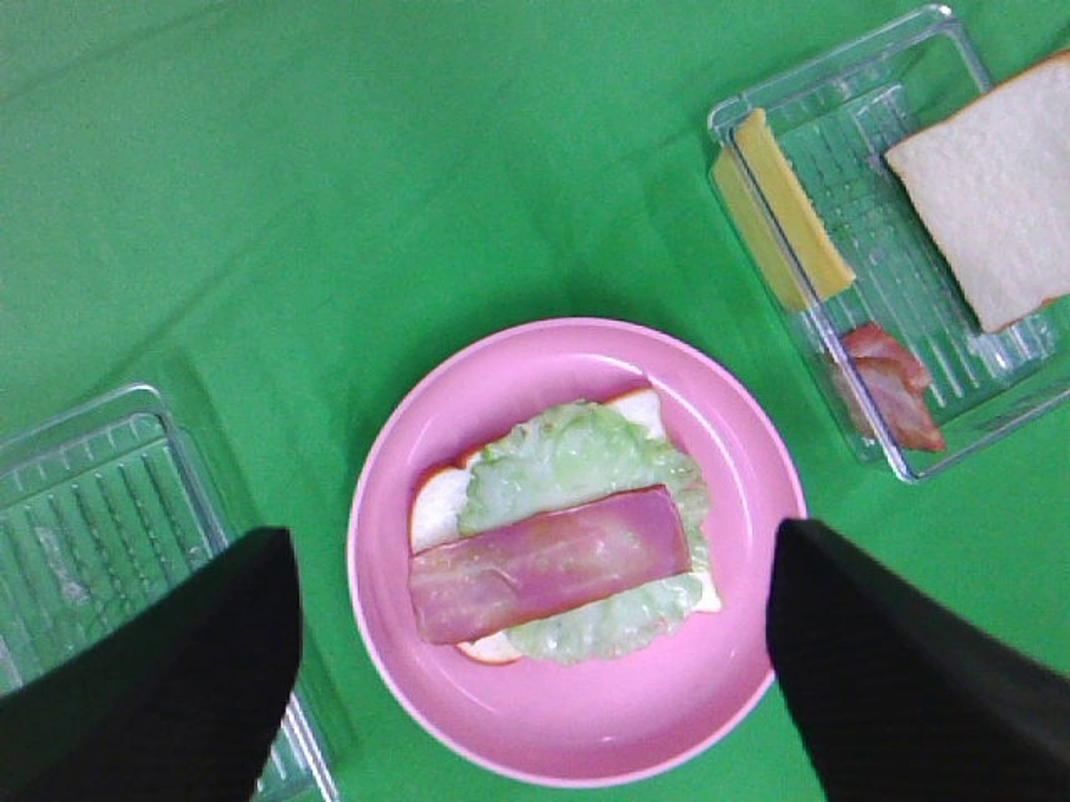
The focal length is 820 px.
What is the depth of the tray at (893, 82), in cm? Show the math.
Actual span ~ 21.3 cm
Opposite edges: (829, 52), (983, 444)
Apparent span = sqrt((983 - 829)**2 + (444 - 52)**2) = 421 px
Distance from the camera = focal length * actual span / apparent span = 820 * 21.3 / 421 = 41.5 cm
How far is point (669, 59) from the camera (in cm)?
43.6
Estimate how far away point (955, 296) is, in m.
0.439
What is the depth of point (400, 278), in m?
0.409
